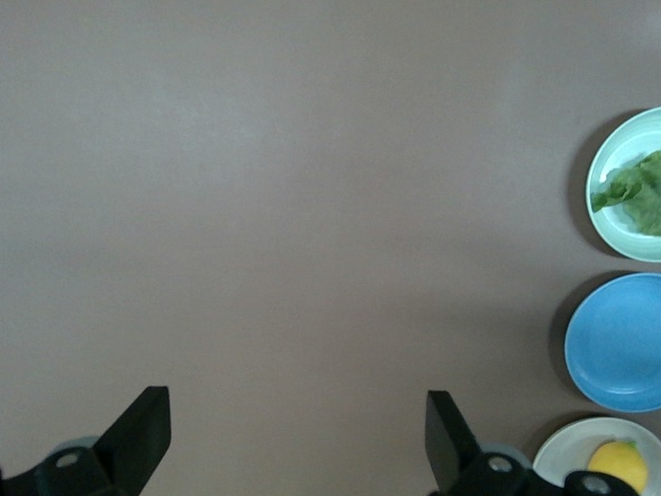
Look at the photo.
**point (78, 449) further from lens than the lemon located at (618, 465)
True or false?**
False.

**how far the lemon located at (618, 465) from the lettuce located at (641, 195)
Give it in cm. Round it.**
36 centimetres.

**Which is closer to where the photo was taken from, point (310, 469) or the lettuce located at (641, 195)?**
The lettuce located at (641, 195).

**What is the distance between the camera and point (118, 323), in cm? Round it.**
63 centimetres.

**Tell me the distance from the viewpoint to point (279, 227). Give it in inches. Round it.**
24 inches.

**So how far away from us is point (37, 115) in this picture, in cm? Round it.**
58 centimetres.

